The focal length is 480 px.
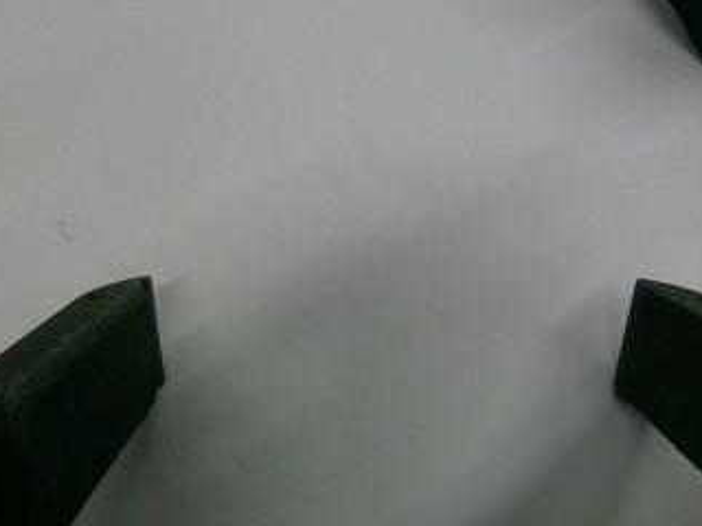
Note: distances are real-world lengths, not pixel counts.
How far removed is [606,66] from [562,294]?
75 millimetres

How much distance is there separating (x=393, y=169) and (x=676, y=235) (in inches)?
2.72

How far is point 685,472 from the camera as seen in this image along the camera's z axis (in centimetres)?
8.9

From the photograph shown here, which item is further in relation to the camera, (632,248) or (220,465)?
(632,248)

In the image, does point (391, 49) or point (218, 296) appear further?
point (391, 49)

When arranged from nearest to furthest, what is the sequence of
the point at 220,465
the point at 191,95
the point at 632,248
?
the point at 220,465, the point at 632,248, the point at 191,95

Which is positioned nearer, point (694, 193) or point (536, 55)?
point (694, 193)

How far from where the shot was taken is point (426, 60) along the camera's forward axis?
5.42 inches

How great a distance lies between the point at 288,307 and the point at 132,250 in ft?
0.131

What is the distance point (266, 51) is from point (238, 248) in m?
0.065

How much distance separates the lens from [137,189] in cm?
11.8

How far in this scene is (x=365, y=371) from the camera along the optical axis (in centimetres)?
9.9

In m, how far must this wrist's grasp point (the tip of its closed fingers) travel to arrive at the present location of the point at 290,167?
0.041

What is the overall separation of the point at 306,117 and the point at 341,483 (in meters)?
0.090

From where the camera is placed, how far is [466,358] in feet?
0.329

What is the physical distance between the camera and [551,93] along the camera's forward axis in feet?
0.433

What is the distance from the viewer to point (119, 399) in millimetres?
72

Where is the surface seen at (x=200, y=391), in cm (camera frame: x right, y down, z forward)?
(-3.1, 2.6, 9.7)

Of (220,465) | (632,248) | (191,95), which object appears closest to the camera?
(220,465)

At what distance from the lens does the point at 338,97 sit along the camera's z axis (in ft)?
0.431

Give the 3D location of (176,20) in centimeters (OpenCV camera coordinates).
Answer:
(-5.4, -7.4, 14.5)

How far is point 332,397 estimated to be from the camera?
0.097m

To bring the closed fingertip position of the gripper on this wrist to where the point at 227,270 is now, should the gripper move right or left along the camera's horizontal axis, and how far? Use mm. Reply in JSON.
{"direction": "left", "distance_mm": 37}

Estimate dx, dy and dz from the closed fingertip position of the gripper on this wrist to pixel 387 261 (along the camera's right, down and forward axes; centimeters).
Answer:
(0.0, -0.8, -0.4)

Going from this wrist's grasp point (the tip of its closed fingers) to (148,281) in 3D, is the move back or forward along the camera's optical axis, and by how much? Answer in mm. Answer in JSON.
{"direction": "back", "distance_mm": 29}

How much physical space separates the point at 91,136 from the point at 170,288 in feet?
0.170

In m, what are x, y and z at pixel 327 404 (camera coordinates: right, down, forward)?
(-0.005, 0.029, 0.096)
